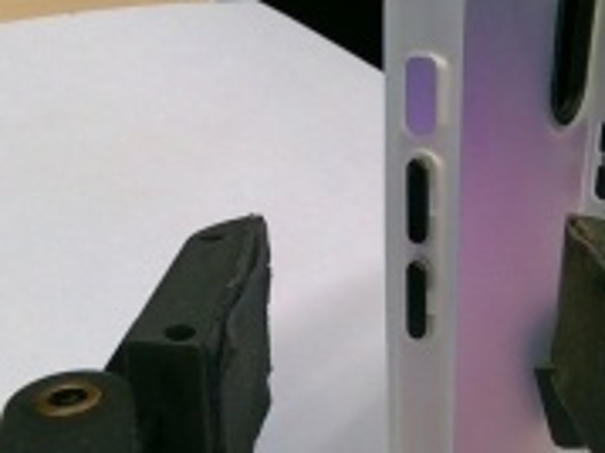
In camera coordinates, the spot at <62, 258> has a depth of 33 cm.
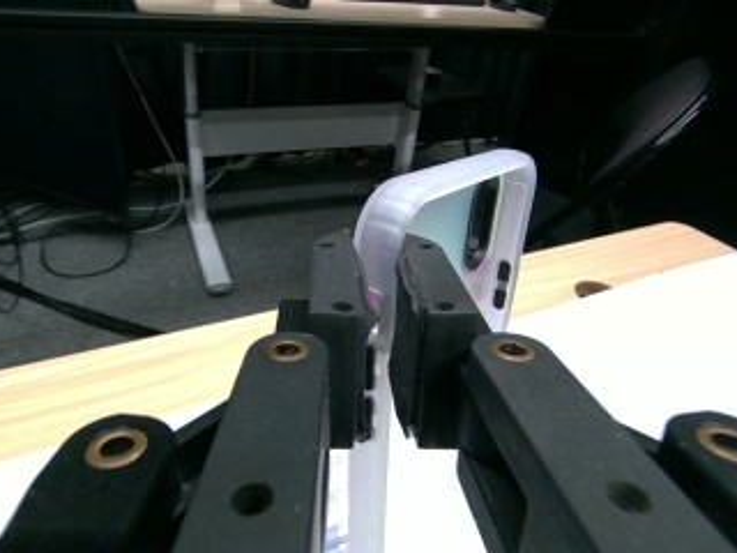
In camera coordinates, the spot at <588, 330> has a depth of 42 cm.
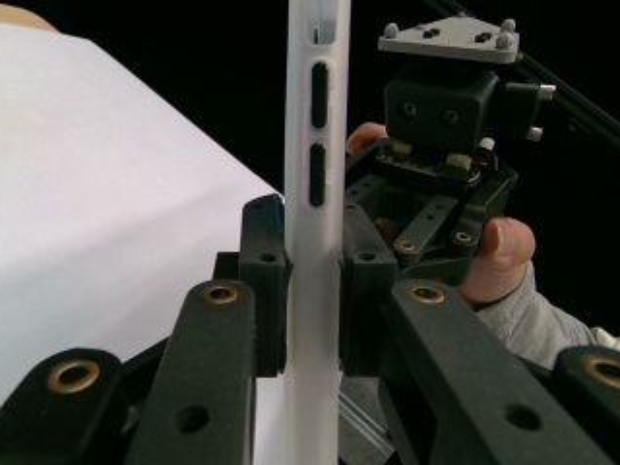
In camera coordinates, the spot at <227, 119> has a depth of 109 cm.
